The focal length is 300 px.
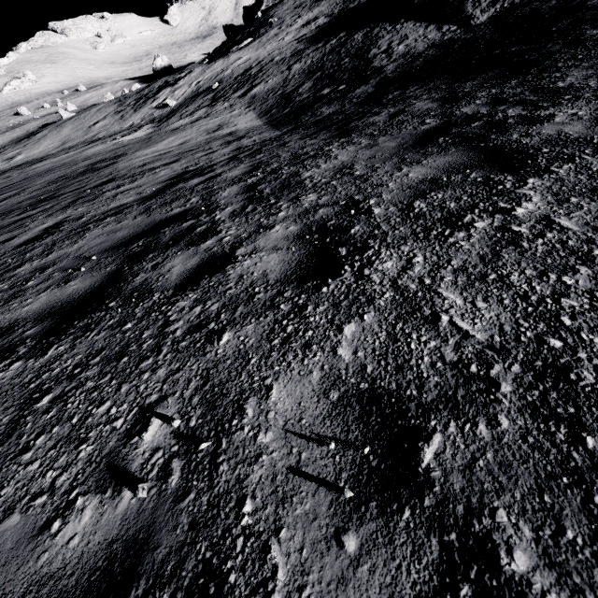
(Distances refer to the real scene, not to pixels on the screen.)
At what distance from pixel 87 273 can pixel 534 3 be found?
18.3 meters

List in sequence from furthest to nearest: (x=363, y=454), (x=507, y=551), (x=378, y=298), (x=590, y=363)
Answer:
(x=378, y=298), (x=590, y=363), (x=363, y=454), (x=507, y=551)

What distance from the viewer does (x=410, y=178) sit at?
310cm

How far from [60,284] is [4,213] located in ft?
27.8

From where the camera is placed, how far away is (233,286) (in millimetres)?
2240

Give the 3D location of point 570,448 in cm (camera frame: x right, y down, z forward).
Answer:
(85, 47, 93)

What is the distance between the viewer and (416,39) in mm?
14133

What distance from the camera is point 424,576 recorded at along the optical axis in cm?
79

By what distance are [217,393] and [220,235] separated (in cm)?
212

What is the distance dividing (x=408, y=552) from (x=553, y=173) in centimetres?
286

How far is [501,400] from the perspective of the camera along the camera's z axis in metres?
1.10

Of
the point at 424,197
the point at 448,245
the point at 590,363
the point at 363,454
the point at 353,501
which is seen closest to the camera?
the point at 353,501

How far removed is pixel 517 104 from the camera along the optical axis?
4.33 metres

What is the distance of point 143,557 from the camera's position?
3.24ft

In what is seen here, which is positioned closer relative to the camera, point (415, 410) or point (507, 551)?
point (507, 551)

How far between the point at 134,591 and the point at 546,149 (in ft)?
13.3

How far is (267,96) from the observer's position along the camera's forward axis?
16703mm

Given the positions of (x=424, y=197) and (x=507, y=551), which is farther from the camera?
(x=424, y=197)

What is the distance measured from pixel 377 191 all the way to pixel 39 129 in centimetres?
5631

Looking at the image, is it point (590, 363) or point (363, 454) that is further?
point (590, 363)

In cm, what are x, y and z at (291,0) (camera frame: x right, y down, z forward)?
(-94, -3997, 4003)

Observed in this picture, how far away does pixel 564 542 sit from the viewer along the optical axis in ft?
2.56

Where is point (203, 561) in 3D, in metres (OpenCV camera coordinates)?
(-0.30, 0.82, 0.94)
